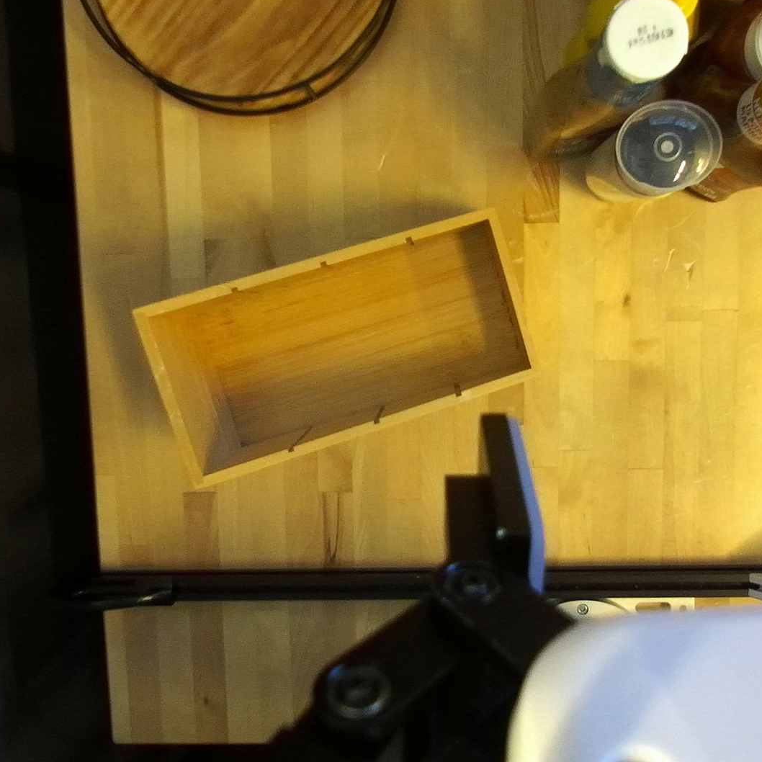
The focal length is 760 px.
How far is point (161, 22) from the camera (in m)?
0.56
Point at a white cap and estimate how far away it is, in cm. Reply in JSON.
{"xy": [647, 26], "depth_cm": 37.5}
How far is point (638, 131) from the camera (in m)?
0.46
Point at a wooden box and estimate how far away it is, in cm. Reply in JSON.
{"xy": [335, 344], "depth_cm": 60.2}
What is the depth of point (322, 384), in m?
0.61
